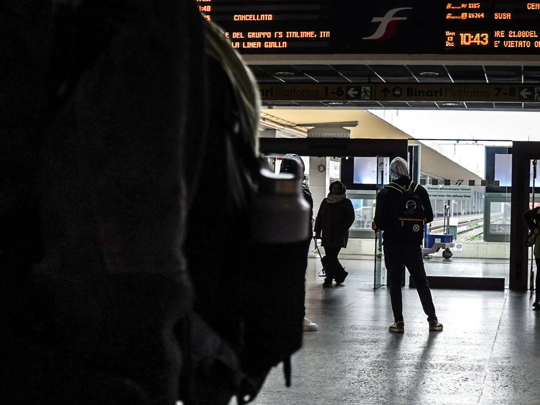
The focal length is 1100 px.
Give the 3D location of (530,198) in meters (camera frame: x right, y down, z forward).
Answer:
(4.07, -0.07, 17.26)

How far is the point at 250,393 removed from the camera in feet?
4.75

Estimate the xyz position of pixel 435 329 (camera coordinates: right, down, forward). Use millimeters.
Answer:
(1615, 1233, 10791)

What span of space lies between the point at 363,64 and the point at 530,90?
13.1 ft

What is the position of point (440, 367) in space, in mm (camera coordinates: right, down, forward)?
(1298, 1254, 8454)

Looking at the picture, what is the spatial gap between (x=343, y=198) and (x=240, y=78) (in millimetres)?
16064

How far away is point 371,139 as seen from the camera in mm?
16621

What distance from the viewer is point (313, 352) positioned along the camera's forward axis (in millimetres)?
9105

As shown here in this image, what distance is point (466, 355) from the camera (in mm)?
9197

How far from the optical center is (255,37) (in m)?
11.1

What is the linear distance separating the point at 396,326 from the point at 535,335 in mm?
1370

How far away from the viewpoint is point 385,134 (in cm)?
2993

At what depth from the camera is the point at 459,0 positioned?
10.8 metres

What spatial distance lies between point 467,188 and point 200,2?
11.6 metres

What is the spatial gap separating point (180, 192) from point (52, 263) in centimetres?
16

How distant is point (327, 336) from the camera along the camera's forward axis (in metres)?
10.3

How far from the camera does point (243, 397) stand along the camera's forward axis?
1.46 meters
